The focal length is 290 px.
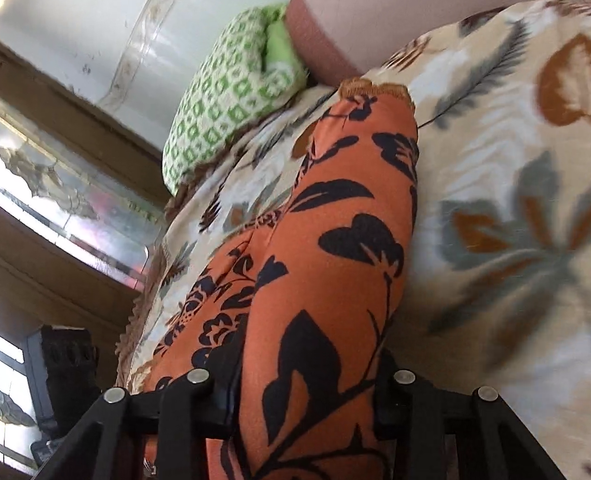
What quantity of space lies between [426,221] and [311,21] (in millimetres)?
468

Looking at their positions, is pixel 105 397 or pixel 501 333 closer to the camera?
pixel 105 397

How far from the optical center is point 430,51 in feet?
0.96

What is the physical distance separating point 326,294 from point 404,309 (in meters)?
0.11

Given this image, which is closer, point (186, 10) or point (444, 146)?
point (444, 146)

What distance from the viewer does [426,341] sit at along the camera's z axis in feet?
0.47

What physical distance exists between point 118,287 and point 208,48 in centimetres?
93.5

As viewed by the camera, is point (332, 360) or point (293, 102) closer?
point (332, 360)

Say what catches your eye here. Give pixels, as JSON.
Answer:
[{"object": "glass-panelled wooden door", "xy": [11, 196]}]

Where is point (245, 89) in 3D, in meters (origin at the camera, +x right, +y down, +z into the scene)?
(-0.093, -0.282, 0.476)

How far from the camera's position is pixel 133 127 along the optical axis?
1070 mm

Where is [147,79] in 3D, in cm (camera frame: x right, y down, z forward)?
(-59.3, -64.5, 90.4)

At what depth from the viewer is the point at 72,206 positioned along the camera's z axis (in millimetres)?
863

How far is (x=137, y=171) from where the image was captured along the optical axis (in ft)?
3.56

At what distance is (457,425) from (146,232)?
1219 mm

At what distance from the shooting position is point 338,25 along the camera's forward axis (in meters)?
0.41

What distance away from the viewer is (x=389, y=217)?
10.2cm

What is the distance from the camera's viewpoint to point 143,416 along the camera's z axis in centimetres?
6.0
